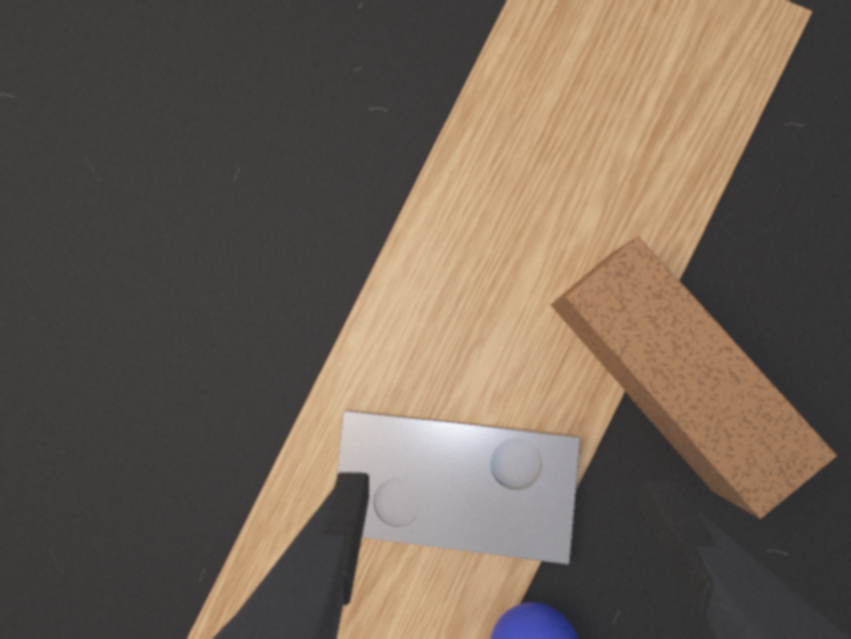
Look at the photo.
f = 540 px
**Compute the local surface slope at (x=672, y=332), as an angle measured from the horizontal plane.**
0 deg

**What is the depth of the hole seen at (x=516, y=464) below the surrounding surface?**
1.0 cm

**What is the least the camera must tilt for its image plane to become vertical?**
85 deg

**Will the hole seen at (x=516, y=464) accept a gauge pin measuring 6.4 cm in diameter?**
no

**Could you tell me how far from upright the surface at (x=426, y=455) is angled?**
90 deg

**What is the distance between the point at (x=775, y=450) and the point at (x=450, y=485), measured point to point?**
20.4 cm

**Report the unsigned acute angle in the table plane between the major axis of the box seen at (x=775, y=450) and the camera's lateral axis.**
50 deg

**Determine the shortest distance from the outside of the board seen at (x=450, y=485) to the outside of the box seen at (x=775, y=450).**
4.6 cm

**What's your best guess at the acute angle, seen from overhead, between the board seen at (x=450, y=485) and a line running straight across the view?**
6 deg

